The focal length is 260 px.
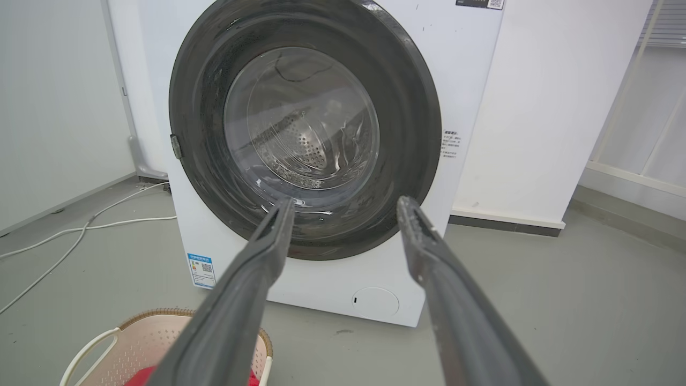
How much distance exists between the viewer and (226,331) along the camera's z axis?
2.48 inches

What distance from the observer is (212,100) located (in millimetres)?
481

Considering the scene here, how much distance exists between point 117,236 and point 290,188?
864 mm

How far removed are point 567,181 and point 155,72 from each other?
1349 millimetres

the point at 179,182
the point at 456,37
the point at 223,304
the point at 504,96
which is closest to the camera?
the point at 223,304

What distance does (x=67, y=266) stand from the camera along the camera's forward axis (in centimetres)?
81.2

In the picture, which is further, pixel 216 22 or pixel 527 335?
pixel 527 335

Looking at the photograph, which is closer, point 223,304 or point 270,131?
point 223,304

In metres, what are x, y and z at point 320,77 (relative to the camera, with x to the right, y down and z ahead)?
(-0.034, -0.195, 0.454)

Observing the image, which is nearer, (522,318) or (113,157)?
(522,318)

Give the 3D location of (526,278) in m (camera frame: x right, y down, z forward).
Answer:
(0.650, 0.309, 0.900)

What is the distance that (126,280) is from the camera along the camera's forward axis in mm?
788

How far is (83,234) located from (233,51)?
1.05m

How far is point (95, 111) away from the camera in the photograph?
42.17 inches

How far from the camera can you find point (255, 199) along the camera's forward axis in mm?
559

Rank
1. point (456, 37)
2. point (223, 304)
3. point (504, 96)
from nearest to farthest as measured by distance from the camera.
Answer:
point (223, 304) < point (456, 37) < point (504, 96)

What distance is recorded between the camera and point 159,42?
456mm

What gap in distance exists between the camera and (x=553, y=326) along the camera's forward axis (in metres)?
0.72

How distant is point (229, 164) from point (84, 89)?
99.2 cm

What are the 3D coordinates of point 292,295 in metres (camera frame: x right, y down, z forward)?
(-0.126, 0.275, 0.687)

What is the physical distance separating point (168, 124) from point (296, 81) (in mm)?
276

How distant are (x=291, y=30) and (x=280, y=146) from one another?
214 mm

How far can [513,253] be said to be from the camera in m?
1.02
